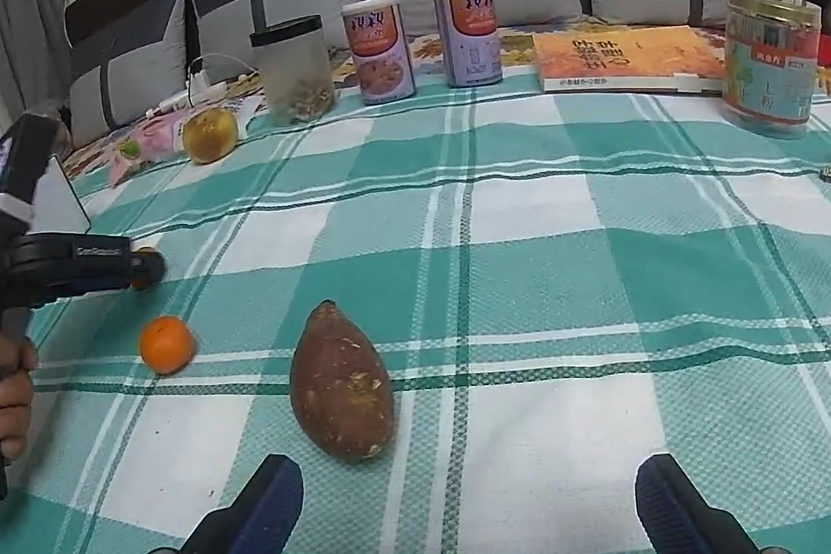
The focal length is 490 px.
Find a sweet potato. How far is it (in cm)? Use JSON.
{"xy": [342, 383], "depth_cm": 16.8}
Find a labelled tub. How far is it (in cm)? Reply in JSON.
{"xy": [771, 61], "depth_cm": 29.9}
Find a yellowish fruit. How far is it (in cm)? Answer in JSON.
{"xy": [210, 133], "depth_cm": 44.2}
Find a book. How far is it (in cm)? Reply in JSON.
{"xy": [624, 61], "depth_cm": 43.6}
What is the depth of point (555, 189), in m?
0.304
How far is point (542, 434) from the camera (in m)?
0.181
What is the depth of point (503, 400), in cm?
19.5
